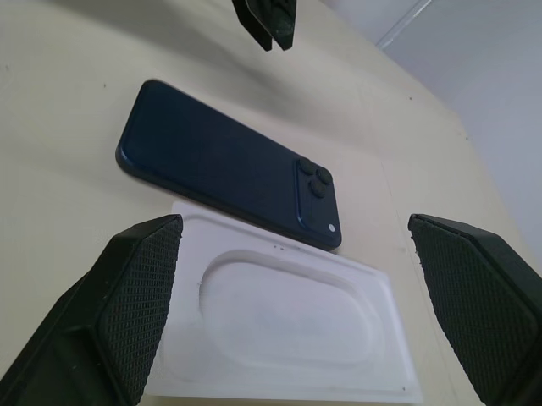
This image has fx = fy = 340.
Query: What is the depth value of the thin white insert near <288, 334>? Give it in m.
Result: 0.170 meters.
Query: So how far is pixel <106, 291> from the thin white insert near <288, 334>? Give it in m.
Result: 0.127 meters.
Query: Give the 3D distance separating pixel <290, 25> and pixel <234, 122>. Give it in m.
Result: 0.085 meters.
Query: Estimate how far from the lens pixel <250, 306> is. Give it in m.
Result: 0.167 meters.
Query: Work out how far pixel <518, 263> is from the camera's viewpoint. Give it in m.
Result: 0.066 meters.
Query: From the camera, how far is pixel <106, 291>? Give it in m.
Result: 0.061 meters.
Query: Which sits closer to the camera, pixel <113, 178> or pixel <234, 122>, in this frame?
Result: Pixel <113, 178>.
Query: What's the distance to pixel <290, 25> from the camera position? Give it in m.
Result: 0.245 meters.
